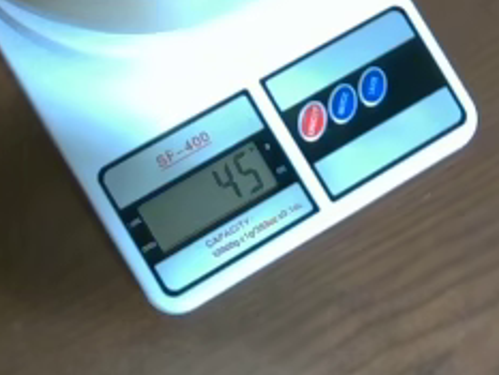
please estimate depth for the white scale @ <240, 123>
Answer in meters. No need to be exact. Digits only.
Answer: 0.27
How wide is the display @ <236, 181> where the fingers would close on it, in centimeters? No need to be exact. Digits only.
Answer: 2
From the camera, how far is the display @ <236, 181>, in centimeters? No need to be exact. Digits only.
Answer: 27
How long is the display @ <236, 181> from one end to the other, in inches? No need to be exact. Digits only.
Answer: 2
